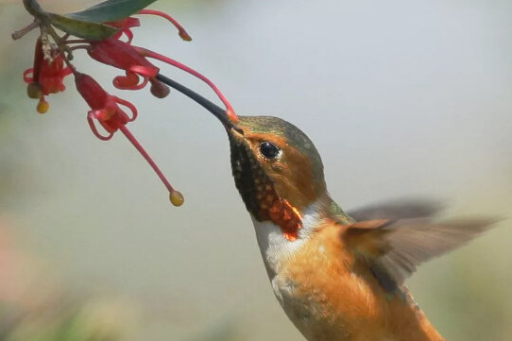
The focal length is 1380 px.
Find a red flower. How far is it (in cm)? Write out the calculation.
Pixel: (116, 122)
Edge pixels: (76, 72), (182, 202)
Span in the image = √((182 - 76)² + (202 - 72)²) = 168 px
Actual span ≈ 2.7 cm
Distance from the camera = focal length · actual span / span in the image = 1380 · 2.7 / 168 = 22.2 cm
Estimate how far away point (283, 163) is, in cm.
24.4
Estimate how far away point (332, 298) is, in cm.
25.7
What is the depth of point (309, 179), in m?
0.250
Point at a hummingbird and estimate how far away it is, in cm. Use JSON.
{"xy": [342, 256], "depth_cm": 25.8}
